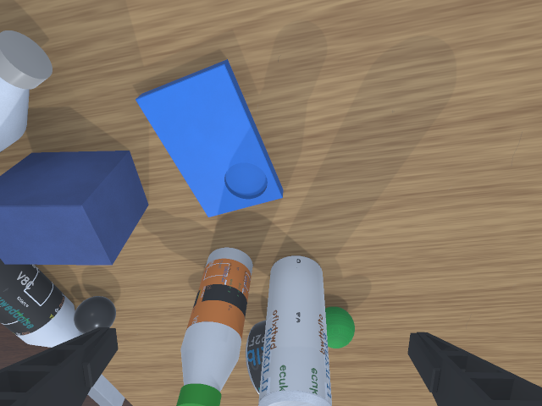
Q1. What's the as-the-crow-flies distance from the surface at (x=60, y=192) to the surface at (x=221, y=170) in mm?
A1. ~111 mm

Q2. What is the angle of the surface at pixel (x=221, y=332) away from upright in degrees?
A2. ~0°

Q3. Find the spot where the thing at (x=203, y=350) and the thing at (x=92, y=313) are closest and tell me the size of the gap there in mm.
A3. ~130 mm

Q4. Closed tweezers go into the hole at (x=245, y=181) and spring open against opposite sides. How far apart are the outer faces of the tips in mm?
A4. ~35 mm

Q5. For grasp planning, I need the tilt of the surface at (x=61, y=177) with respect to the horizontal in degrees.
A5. ~90°

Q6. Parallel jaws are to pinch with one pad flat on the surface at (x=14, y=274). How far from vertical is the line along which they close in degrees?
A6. ~80°

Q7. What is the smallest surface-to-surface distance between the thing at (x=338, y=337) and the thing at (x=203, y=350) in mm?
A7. ~87 mm

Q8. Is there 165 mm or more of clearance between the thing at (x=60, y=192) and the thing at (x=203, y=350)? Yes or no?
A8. no

